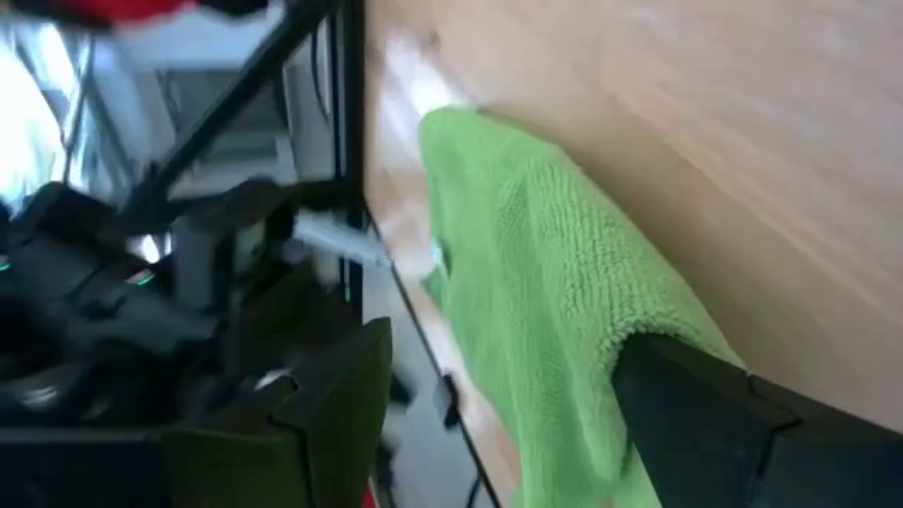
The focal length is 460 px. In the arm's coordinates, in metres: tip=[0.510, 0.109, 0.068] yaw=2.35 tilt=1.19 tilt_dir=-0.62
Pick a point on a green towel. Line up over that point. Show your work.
Green towel: pixel (553, 281)
Going straight down, the gripper lands at: (566, 316)
Gap right in the image ≈ -0.011 m
Gap up in the image ≈ 0.003 m
Image right, in the arm's axes = (cos(yaw), sin(yaw)) = (cos(2.35), sin(2.35)) = (-0.703, 0.711)
Image up, in the arm's axes = (-sin(yaw), cos(yaw)) = (-0.711, -0.703)
Move = gap right × image right + gap up × image up = -0.011 × (-0.703, 0.711) + 0.003 × (-0.711, -0.703) = (0.006, -0.010) m
New position = tip + move = (0.510, 0.109) + (0.006, -0.010) = (0.516, 0.099) m
Length of the move = √(0.006² + (-0.010)²) = 0.012 m
Lined up before moving (within 0.02 m)? 0.012 < 0.02, so yes
